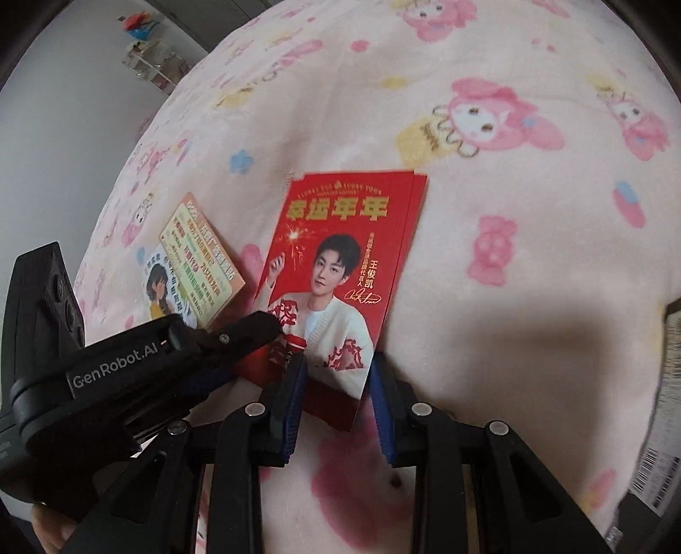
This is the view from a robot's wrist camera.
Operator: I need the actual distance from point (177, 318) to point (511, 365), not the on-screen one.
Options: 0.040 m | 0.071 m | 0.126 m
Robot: 0.126 m
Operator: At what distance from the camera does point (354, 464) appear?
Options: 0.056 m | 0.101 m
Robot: 0.101 m
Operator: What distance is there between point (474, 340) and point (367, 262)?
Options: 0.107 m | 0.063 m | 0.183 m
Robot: 0.063 m
